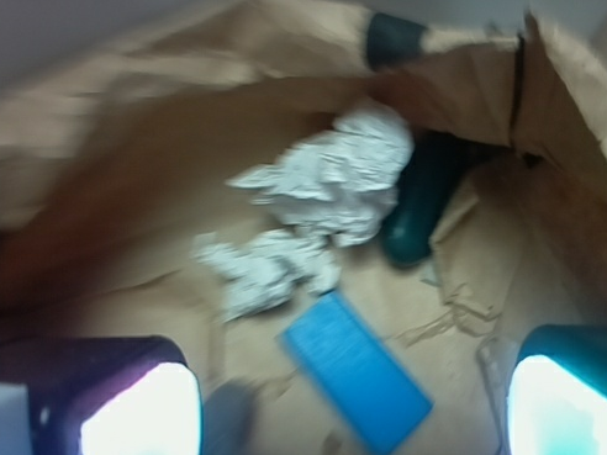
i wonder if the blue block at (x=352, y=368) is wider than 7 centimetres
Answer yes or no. no
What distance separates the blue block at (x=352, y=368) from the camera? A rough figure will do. 16 centimetres
